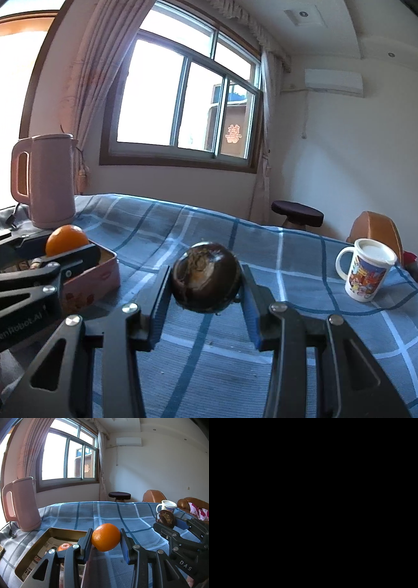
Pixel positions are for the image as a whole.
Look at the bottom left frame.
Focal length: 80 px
### How much more depth does the point at <137, 470> have than the point at <118, 519>? A rough figure will do.
6ft.

### Estimate the camera's range to the point at <139, 476>. A rough figure will do.
7ft.

### Seen from the camera, which is farther off, the point at <123, 455> or the tin at <37, 541>?
The point at <123, 455>.

### Kindly provide the distance between the point at <123, 455> and the tin at <37, 541>. A rough figure will do.
9ft.

### Range to the point at <119, 448>? A rough figure will do.
7ft.

